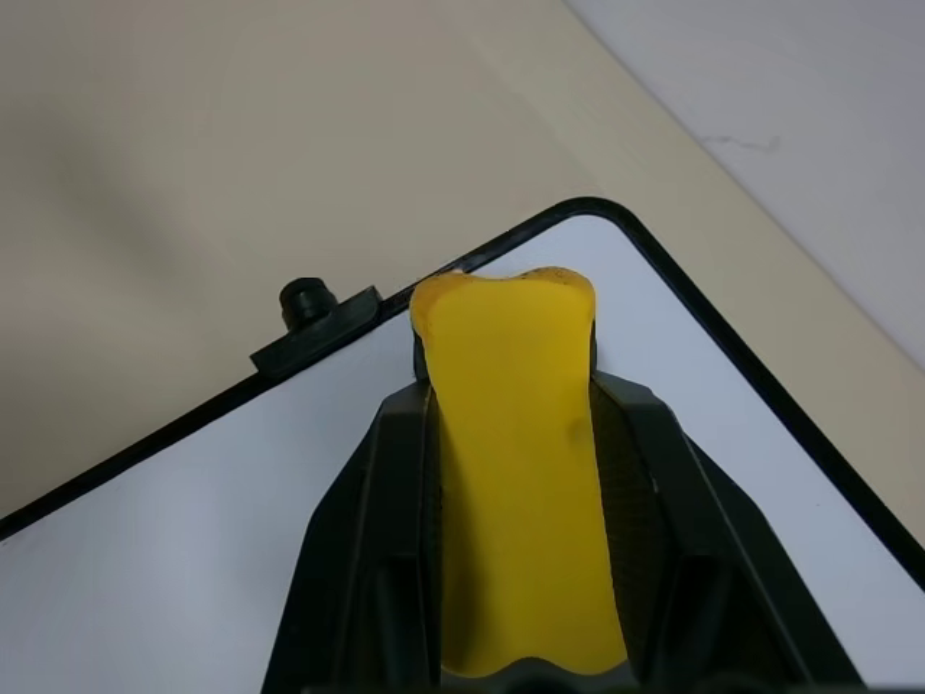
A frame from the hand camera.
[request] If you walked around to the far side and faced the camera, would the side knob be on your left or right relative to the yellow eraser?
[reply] right
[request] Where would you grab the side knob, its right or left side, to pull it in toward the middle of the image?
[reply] right
